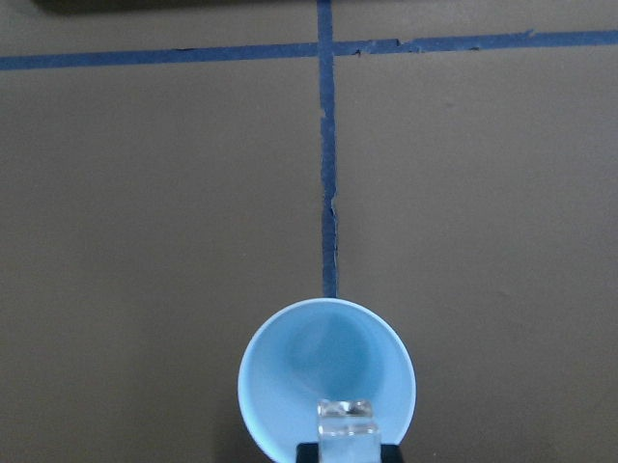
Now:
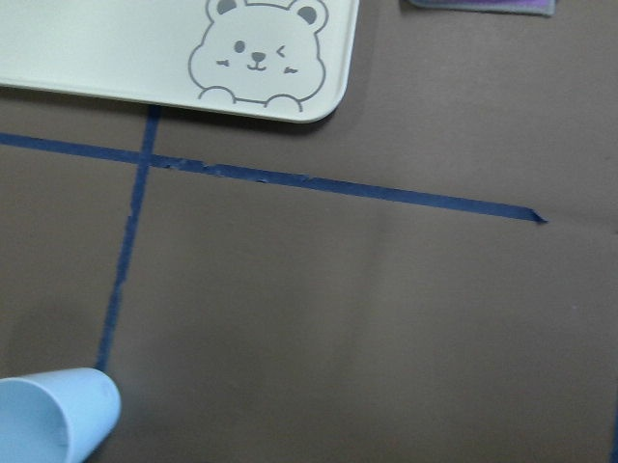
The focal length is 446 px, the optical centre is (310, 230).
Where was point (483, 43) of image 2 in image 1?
out of view
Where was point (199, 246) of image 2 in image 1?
[417, 137]
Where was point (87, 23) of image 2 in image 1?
out of view
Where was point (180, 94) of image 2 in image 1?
out of view
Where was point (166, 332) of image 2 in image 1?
[402, 245]
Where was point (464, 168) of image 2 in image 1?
out of view
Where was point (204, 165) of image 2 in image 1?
[400, 43]
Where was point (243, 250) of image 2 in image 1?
[472, 131]
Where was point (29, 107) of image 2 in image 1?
[169, 15]
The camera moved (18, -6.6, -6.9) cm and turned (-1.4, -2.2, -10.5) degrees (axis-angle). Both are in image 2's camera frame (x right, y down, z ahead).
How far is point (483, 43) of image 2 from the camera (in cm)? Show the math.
Same point in image 1: out of view, so can't triangulate
Depth ≈ 36.2 cm
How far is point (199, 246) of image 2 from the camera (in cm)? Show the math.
Same point in image 1: (417, 137)
Lens distortion: small
With the camera's turn undone = (417, 137) rotated by (1.4, 2.2, 10.5) degrees = (452, 148)
Parallax in x = 452 - 199 = 253 px
Pixels from centre = 452 - 310 = 142 px
Depth = (focal length · move right - pixels from centre · move ahead) / parallax = (446 · 18 - 142 · (-6.9)) / 253 = (8028 - (-979.8)) / 253 = 9007.8 / 253 = 35.6 cm
